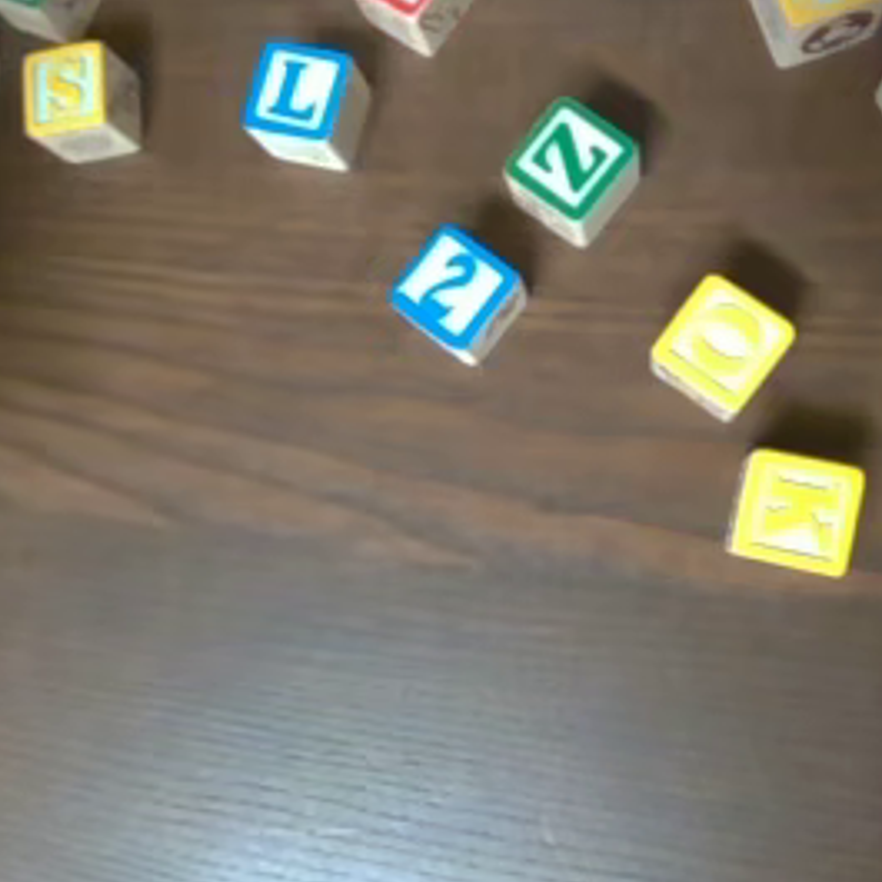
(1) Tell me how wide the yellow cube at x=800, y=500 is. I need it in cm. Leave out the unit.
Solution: 3.1
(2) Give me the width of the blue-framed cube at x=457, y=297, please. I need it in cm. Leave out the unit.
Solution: 3.3
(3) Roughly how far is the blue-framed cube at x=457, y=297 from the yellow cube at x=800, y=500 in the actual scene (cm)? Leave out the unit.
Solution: 11.3
